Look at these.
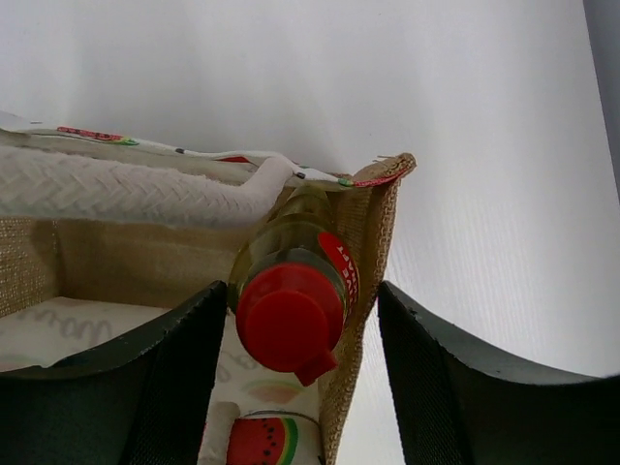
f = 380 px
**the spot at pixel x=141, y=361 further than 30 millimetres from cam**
yes

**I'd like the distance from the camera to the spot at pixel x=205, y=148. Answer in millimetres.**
Somewhere near 284 millimetres.

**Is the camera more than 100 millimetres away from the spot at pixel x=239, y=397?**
yes

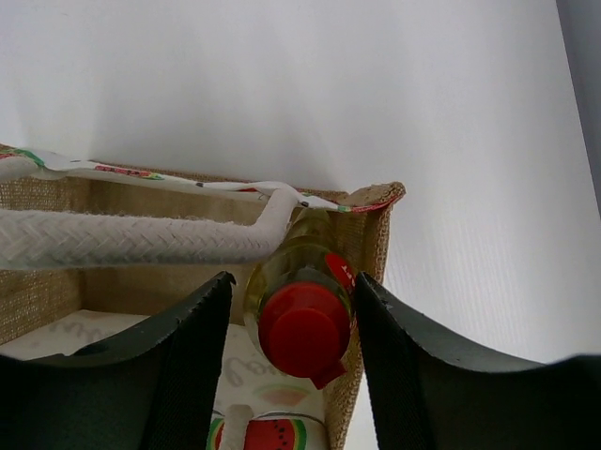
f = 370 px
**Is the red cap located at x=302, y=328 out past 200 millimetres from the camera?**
no

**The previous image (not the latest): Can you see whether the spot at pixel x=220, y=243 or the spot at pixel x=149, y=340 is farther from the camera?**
Looks like the spot at pixel x=220, y=243.

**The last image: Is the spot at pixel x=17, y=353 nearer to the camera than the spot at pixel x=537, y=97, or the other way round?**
That's the spot at pixel x=17, y=353.

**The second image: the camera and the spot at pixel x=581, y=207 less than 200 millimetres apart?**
no

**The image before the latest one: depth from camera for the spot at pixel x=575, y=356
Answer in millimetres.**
Estimated at 313 millimetres.

